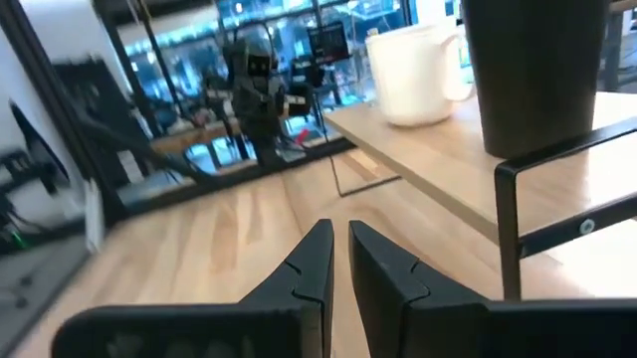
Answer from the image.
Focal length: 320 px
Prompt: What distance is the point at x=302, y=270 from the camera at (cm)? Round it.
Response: around 7 centimetres

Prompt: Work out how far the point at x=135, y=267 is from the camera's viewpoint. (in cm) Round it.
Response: around 52 centimetres

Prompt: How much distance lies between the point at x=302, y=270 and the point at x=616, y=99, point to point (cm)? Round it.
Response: around 31 centimetres

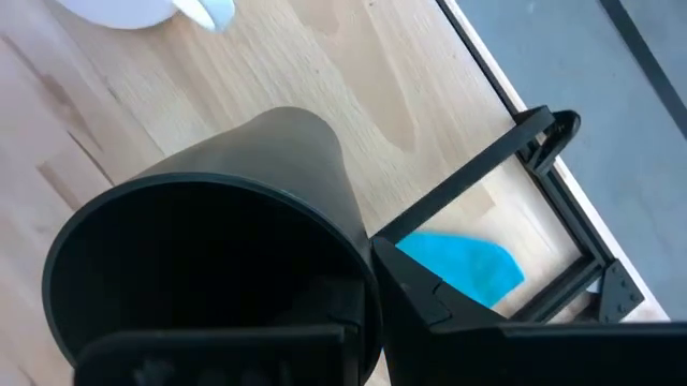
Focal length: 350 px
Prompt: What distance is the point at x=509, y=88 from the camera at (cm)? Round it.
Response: around 38 centimetres

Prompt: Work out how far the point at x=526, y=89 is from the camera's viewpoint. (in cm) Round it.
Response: around 130 centimetres

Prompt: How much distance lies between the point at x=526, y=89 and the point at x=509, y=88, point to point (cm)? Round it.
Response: around 109 centimetres

